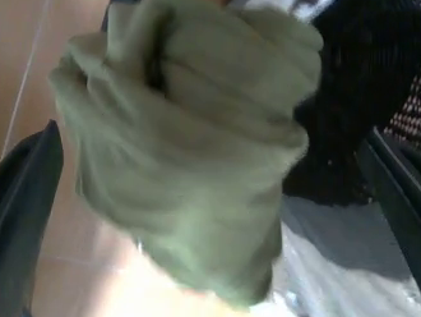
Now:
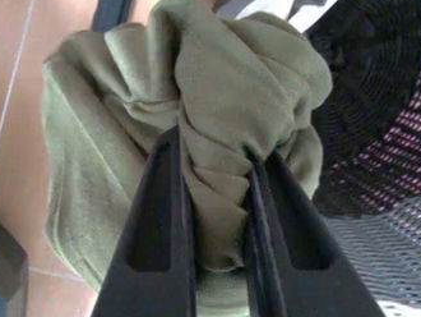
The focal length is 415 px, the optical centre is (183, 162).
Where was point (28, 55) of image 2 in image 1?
[43, 46]
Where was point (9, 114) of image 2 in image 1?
[23, 101]
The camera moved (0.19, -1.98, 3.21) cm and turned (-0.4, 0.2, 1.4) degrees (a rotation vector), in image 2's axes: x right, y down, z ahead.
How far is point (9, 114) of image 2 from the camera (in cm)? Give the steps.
Match in image 1: (23, 101)
Lens distortion: small
Without the rotation = (23, 101) rotated by (0.4, -0.2, -1.4) degrees = (20, 102)
Shift in y = 102 - 114 = -12 px
Pixels from centre = 102 - 162 = -60 px
Depth = (focal length * move down - pixels from centre * move ahead) / shift = (415 * (-1.98) - (-60) * 3.21) / (-12) = (-821.7 - (-192.6)) / (-12) = -629.1 / (-12) = 52.4 cm
